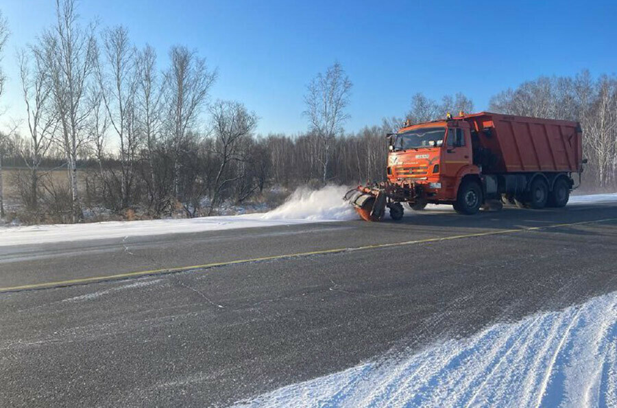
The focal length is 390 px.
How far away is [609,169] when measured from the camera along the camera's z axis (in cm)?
4066

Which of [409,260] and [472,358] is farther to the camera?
[409,260]

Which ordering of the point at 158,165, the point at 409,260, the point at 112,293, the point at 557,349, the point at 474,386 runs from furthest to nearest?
1. the point at 158,165
2. the point at 409,260
3. the point at 112,293
4. the point at 557,349
5. the point at 474,386

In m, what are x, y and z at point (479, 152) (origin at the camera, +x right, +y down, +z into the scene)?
(6.38, -1.93, 14.55)

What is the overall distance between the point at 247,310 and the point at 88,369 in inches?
65.9

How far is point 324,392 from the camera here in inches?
109

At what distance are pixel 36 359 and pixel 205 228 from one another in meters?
7.56

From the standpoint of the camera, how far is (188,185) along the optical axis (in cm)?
2645

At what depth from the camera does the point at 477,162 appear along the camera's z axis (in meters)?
14.5

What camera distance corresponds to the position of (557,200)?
16.7 meters

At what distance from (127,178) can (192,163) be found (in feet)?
16.3

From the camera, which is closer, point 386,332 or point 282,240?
point 386,332

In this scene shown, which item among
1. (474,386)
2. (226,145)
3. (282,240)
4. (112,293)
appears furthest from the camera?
(226,145)

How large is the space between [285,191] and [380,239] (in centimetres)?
3089

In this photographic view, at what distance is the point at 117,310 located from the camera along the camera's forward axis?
439 centimetres

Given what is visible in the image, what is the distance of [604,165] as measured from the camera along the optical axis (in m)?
39.7

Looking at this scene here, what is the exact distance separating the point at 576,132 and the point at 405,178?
9579 mm

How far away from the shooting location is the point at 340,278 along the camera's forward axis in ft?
18.6

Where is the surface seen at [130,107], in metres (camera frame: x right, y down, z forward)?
(-12.13, -6.57, 26.61)

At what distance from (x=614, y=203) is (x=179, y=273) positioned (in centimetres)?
2088

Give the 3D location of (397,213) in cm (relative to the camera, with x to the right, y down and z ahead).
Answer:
(278, 29, 1214)

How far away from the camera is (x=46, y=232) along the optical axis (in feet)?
34.0

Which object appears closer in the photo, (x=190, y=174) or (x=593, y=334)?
(x=593, y=334)
